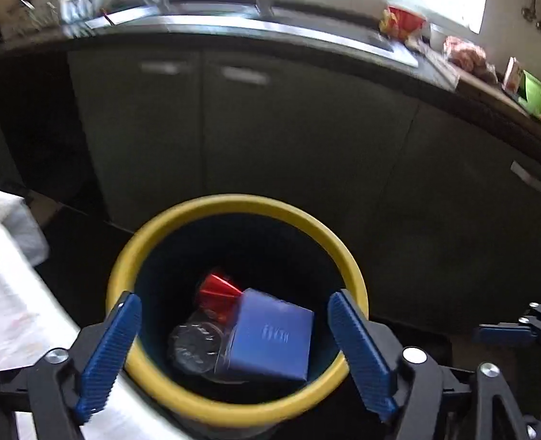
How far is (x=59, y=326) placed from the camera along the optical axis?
157mm

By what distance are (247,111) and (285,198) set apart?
0.718 ft

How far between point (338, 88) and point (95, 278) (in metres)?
0.932

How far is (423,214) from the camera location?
58.1 cm

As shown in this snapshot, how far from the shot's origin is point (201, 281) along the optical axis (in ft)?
1.124

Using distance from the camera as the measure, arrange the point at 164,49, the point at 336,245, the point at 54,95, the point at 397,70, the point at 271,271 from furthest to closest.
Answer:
1. the point at 54,95
2. the point at 164,49
3. the point at 397,70
4. the point at 271,271
5. the point at 336,245

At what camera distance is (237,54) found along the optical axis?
0.471 meters

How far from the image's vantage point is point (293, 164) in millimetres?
603

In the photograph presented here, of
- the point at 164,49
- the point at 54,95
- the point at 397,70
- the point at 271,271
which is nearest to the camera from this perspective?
the point at 271,271

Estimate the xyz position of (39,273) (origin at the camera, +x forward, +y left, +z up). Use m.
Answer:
(0.838, 0.855, -0.204)

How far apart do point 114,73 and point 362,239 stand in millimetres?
700

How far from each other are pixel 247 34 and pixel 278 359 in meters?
0.492

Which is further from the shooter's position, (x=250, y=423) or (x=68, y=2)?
(x=68, y=2)

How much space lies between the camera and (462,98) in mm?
398

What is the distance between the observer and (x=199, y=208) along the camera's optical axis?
31.1 centimetres

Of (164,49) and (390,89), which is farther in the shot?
(164,49)

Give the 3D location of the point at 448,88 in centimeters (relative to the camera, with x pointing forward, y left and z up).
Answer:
(40.5, -31.5, 22.3)

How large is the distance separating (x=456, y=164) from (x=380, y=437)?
2.430 ft

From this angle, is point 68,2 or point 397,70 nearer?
point 397,70

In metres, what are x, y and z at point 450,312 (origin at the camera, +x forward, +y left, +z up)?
(0.765, -0.572, -0.279)

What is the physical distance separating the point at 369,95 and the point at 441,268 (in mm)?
475

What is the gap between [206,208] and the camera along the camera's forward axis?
1.036ft

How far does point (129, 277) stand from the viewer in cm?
24.4
